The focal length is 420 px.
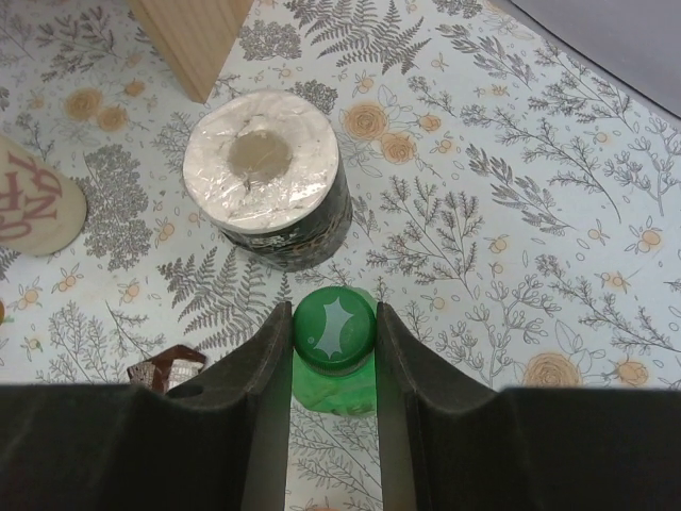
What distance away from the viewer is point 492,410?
3.9 cm

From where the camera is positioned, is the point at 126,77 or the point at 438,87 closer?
the point at 438,87

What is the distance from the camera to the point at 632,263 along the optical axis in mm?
318

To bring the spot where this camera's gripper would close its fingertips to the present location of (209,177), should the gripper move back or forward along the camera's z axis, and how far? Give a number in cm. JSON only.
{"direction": "forward", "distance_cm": 10.9}

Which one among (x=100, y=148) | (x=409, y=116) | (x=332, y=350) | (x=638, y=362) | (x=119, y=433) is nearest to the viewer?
(x=119, y=433)

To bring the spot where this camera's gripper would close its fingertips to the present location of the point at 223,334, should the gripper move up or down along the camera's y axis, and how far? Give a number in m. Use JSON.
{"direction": "down", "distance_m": 0.040}

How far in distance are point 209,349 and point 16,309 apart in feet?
0.595

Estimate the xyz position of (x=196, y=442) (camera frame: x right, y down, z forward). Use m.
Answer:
(-0.017, 0.021, 0.048)

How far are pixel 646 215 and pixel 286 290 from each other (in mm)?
292

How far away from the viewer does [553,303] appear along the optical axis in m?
0.315

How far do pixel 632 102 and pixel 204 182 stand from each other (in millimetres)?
363

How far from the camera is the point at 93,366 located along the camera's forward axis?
33.7 cm

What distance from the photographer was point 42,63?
1.449ft

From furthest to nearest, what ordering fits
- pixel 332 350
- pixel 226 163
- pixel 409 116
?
1. pixel 409 116
2. pixel 226 163
3. pixel 332 350

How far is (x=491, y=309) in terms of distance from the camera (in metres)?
0.319

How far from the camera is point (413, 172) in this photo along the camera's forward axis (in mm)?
359

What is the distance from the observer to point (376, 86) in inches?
15.34

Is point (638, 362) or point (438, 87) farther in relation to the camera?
point (438, 87)

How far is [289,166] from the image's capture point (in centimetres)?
25.4

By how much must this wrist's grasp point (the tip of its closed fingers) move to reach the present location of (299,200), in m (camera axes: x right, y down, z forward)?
(-0.023, -0.054, 0.099)

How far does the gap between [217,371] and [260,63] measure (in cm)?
39.5

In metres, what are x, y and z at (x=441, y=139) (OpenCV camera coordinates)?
(0.088, -0.105, 0.366)

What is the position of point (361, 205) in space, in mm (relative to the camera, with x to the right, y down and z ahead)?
(17, -46, 355)

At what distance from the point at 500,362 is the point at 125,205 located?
346mm

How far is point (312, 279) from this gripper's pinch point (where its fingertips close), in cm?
19.2

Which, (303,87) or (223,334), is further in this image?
(303,87)

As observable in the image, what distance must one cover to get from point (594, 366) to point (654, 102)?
0.239m
